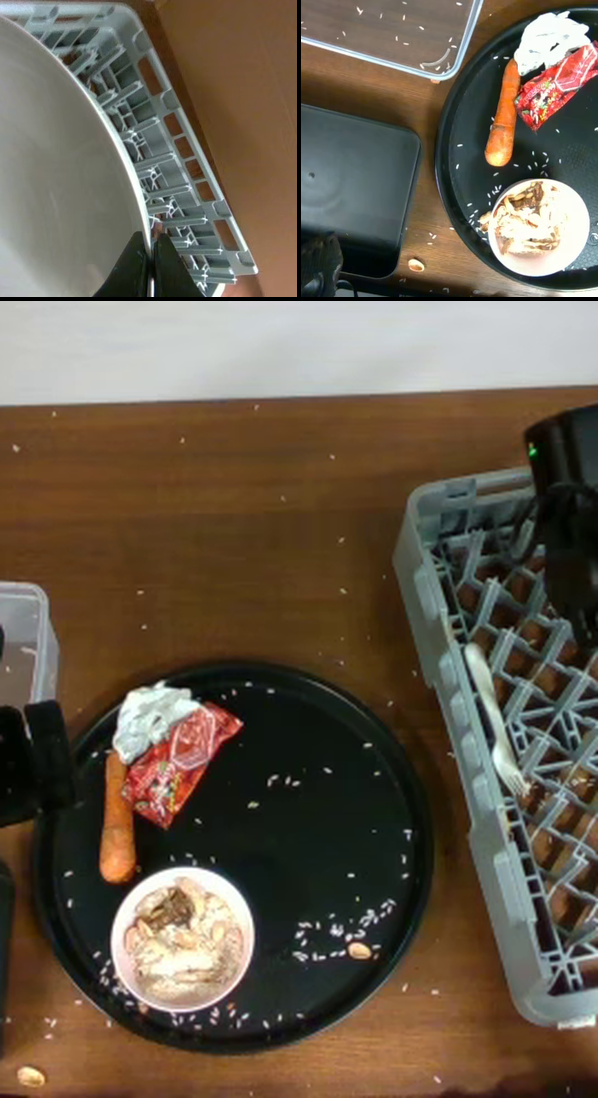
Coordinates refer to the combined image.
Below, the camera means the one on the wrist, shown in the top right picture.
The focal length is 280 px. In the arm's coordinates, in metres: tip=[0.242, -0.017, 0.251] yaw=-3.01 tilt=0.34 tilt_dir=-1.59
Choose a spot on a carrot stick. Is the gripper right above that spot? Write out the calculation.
Carrot stick: at (500, 130)
Spot straight below the gripper: (466, 149)
Gap right in the picture: about 0.041 m
Gap up in the picture: about 0.026 m
Picture right, in the arm's axes = (cos(yaw), sin(yaw)) = (cos(-3.01), sin(-3.01)) = (-0.991, -0.131)
Picture up, in the arm's axes = (-sin(yaw), cos(yaw)) = (0.131, -0.991)
Move = gap right * picture right + gap up * picture up = 0.041 * (-0.991, -0.131) + 0.026 * (0.131, -0.991) = (-0.037, -0.031) m
New position = tip + move = (0.242, -0.017) + (-0.037, -0.031) = (0.205, -0.048) m
Distance to move = sqrt((-0.037)^2 + (-0.031)^2) = 0.048 m
Lined up (within 0.02 m)? 0.048 >= 0.02, so no
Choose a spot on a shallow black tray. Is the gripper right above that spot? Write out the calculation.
Shallow black tray: at (306, 182)
Spot straight below the gripper: (466, 149)
Gap right in the picture: about -0.203 m
Gap up in the picture: about -0.043 m
Picture right, in the arm's axes = (cos(yaw), sin(yaw)) = (cos(-3.01), sin(-3.01)) = (-0.991, -0.131)
Picture up, in the arm's axes = (-sin(yaw), cos(yaw)) = (0.131, -0.991)
Move = gap right * picture right + gap up * picture up = -0.203 * (-0.991, -0.131) + (-0.043) * (0.131, -0.991) = (0.196, 0.069) m
New position = tip + move = (0.242, -0.017) + (0.196, 0.069) = (0.438, 0.052) m
Distance to move = sqrt(0.196^2 + 0.069^2) = 0.208 m
Lined up (within 0.02 m)? 0.208 >= 0.02, so no
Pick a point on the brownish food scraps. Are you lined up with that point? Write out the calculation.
Brownish food scraps: at (524, 219)
Spot straight below the gripper: (466, 149)
Gap right in the picture: about 0.072 m
Gap up in the picture: about -0.084 m
Picture right, in the arm's axes = (cos(yaw), sin(yaw)) = (cos(-3.01), sin(-3.01)) = (-0.991, -0.131)
Picture up, in the arm's axes = (-sin(yaw), cos(yaw)) = (0.131, -0.991)
Move = gap right * picture right + gap up * picture up = 0.072 * (-0.991, -0.131) + (-0.084) * (0.131, -0.991) = (-0.082, 0.074) m
New position = tip + move = (0.242, -0.017) + (-0.082, 0.074) = (0.160, 0.057) m
Distance to move = sqrt((-0.082)^2 + 0.074^2) = 0.110 m
Lined up (within 0.02 m)? 0.110 >= 0.02, so no
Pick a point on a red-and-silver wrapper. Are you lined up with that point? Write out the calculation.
Red-and-silver wrapper: at (562, 79)
Spot straight below the gripper: (466, 149)
Gap right in the picture: about 0.114 m
Gap up in the picture: about 0.087 m
Picture right, in the arm's axes = (cos(yaw), sin(yaw)) = (cos(-3.01), sin(-3.01)) = (-0.991, -0.131)
Picture up, in the arm's axes = (-sin(yaw), cos(yaw)) = (0.131, -0.991)
Move = gap right * picture right + gap up * picture up = 0.114 * (-0.991, -0.131) + 0.087 * (0.131, -0.991) = (-0.102, -0.101) m
New position = tip + move = (0.242, -0.017) + (-0.102, -0.101) = (0.140, -0.118) m
Distance to move = sqrt((-0.102)^2 + (-0.101)^2) = 0.144 m
Lined up (within 0.02 m)? 0.144 >= 0.02, so no
